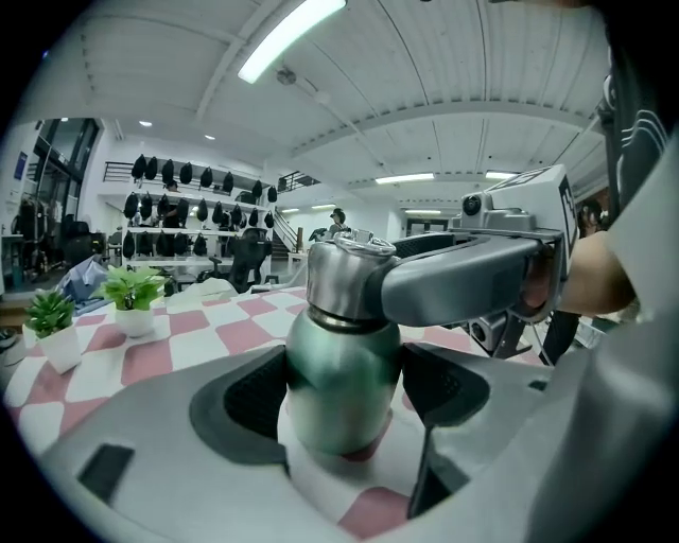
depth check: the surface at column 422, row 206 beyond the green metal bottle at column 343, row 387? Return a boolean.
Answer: True
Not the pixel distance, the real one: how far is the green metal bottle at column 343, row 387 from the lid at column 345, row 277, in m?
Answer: Around 0.063 m.
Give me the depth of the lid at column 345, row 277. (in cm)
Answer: About 7.7 cm from the camera.
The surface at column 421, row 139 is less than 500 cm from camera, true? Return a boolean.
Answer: True
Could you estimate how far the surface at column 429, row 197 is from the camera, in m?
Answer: I'd say 4.169 m.
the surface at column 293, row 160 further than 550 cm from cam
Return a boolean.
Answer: False
